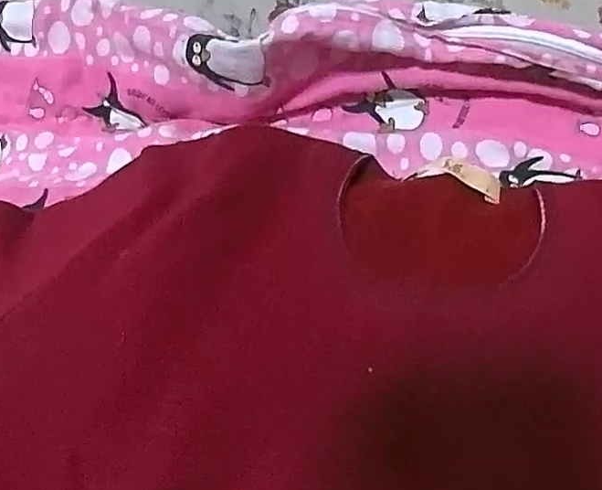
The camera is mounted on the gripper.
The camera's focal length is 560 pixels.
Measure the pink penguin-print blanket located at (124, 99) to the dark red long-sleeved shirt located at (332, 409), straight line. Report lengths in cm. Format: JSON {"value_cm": 28.0}
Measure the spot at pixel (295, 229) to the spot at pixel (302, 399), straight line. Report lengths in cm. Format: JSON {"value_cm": 9.0}
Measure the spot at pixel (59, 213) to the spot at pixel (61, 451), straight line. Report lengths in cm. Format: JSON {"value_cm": 14.7}
